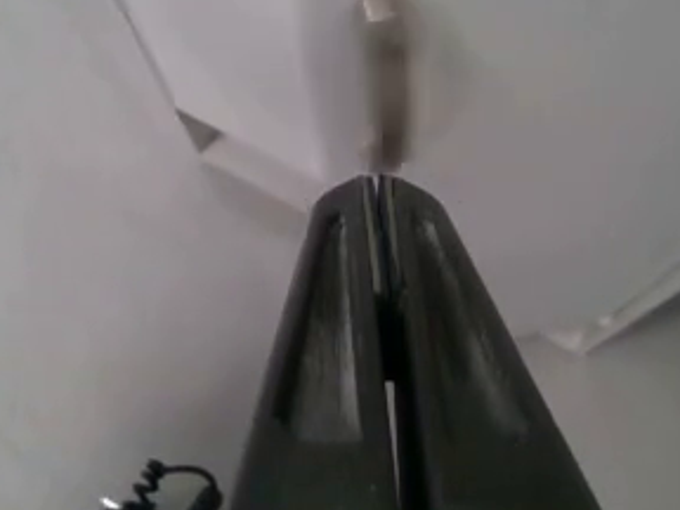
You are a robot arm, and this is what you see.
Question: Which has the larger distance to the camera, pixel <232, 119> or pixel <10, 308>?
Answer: pixel <10, 308>

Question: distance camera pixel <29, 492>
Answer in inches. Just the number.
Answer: 39.5

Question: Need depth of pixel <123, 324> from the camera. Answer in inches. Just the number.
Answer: 41.0

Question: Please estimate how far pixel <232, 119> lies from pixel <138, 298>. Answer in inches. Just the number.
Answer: 12.7

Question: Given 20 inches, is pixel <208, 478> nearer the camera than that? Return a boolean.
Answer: false

